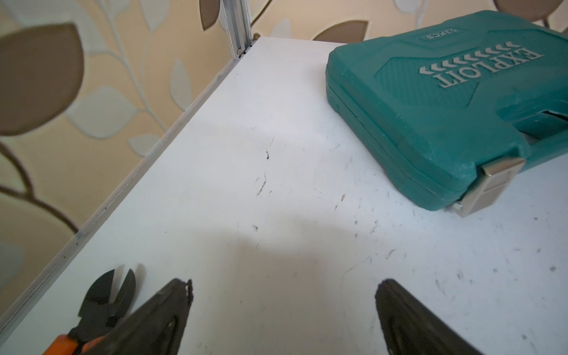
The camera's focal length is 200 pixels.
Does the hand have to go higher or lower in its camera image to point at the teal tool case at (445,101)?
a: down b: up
b: up
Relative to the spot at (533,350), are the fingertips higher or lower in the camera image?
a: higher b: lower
a: higher
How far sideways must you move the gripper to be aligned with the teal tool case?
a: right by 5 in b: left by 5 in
a: right by 5 in
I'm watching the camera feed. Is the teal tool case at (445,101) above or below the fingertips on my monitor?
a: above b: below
a: above
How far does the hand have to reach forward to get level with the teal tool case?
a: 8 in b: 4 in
b: 4 in
